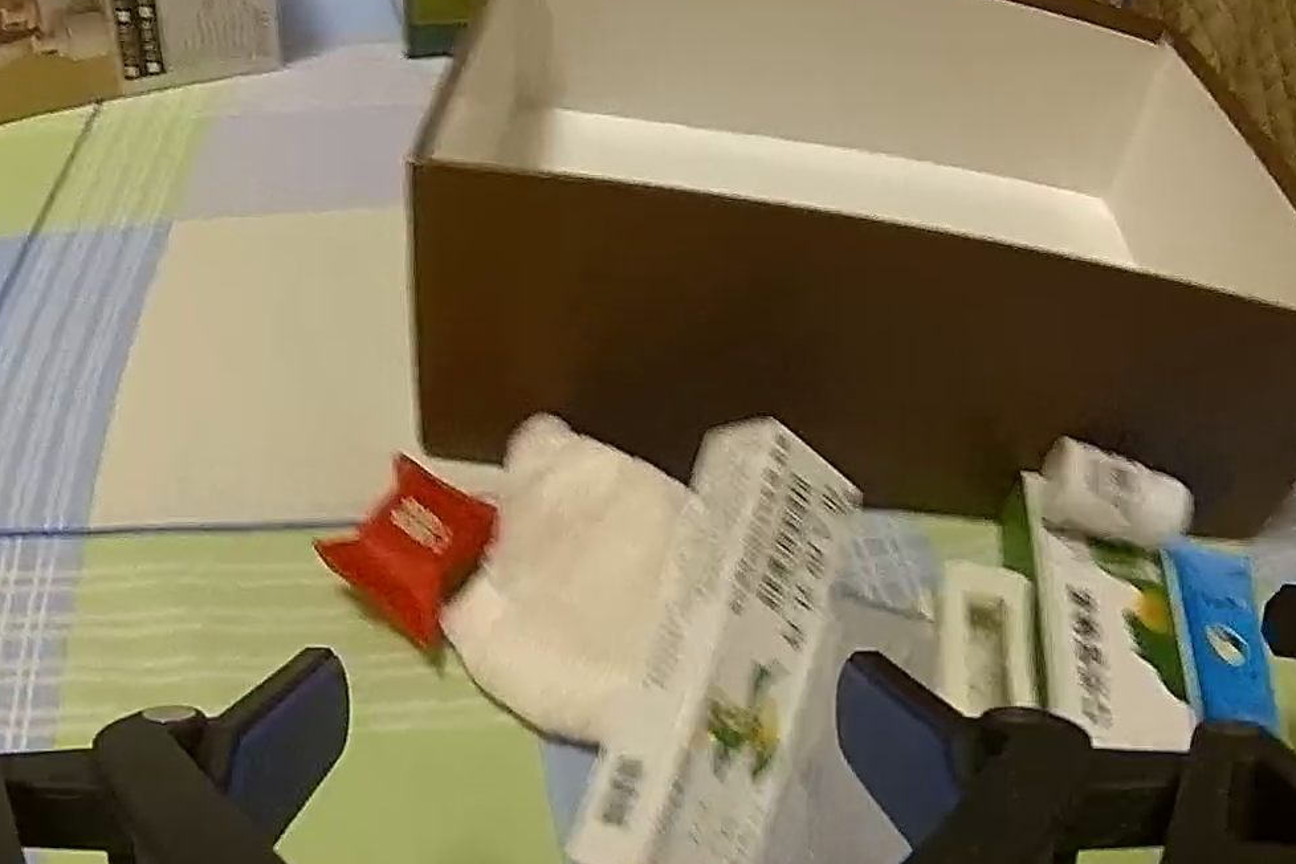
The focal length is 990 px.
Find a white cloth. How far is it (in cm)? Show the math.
Position in the image: (585, 578)
Endpoints: (521, 719), (621, 452)
Span in the image = √((621 − 521)² + (719 − 452)²) = 285 px
True span ≈ 8.0 cm
Depth = focal length × true span / span in the image = 990 × 8.0 / 285 = 27.8 cm
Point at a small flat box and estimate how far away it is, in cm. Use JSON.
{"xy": [989, 644], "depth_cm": 27.9}
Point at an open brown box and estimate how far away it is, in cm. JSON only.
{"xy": [889, 392], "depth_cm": 29.6}
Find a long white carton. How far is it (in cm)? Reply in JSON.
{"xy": [730, 671], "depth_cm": 23.3}
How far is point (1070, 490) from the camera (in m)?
0.28
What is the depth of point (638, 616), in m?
0.27
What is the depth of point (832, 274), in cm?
26.5
